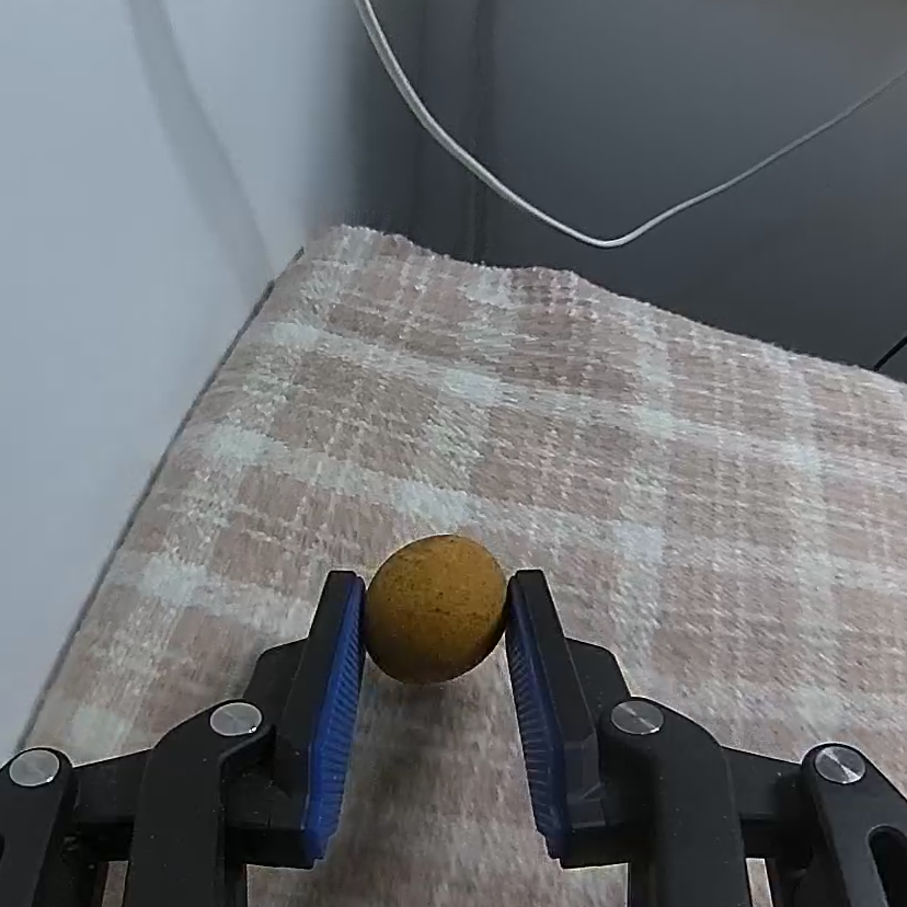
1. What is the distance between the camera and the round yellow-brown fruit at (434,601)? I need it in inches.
Looks like 4.3 in.
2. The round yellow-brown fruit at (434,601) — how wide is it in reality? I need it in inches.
Close to 0.9 in.
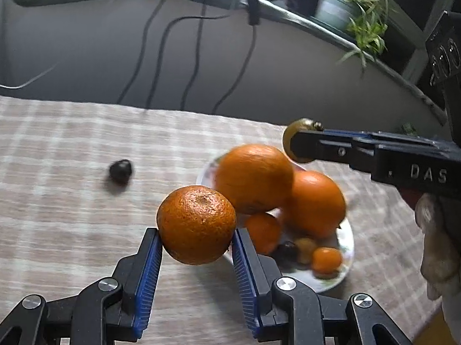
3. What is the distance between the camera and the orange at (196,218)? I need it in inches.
Looks like 4.3 in.
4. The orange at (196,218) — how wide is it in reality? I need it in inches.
Close to 1.4 in.
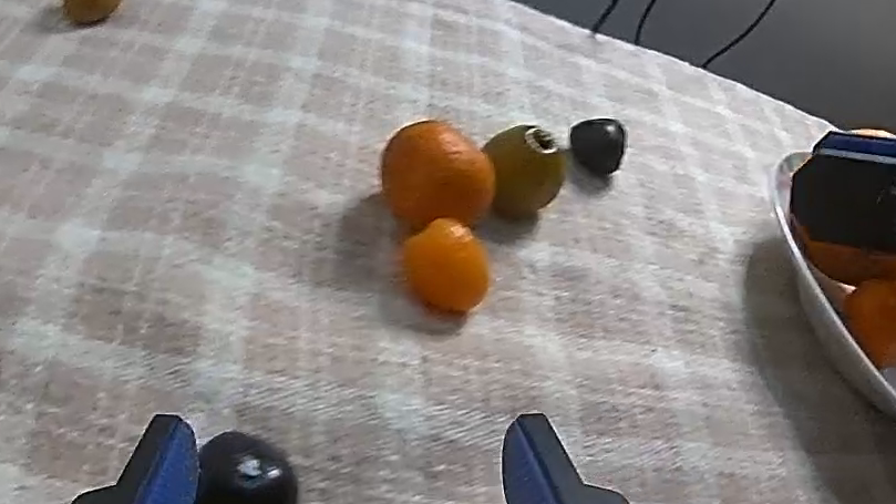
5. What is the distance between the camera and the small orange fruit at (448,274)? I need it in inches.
Looks like 7.7 in.
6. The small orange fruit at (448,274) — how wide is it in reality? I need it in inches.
Close to 0.9 in.
